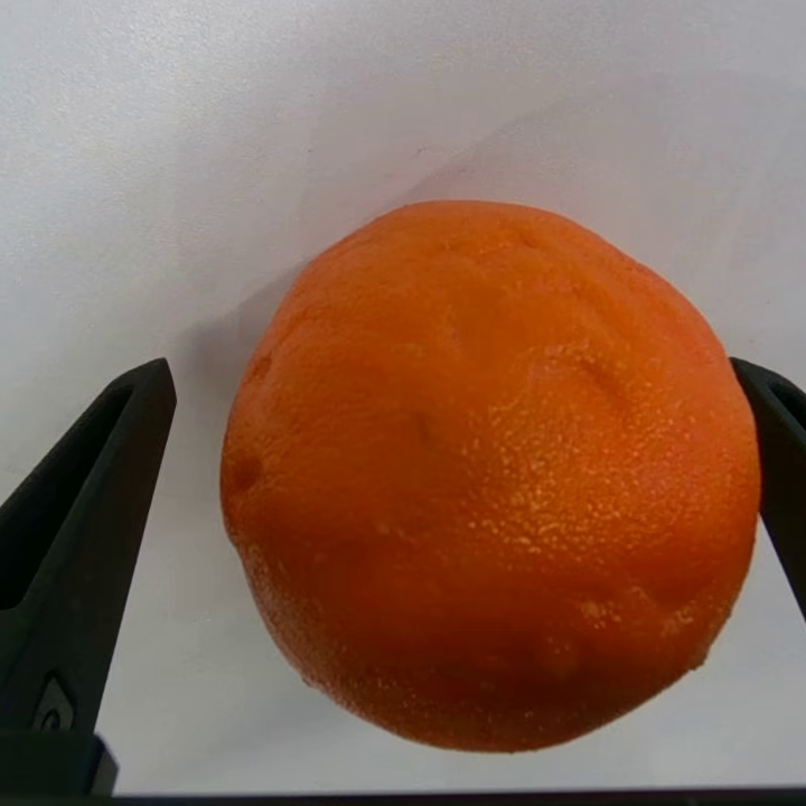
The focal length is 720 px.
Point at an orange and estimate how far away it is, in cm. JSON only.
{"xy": [491, 455], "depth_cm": 7.3}
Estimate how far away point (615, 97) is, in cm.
12.1
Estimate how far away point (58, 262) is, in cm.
12.9
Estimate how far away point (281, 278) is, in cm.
13.3
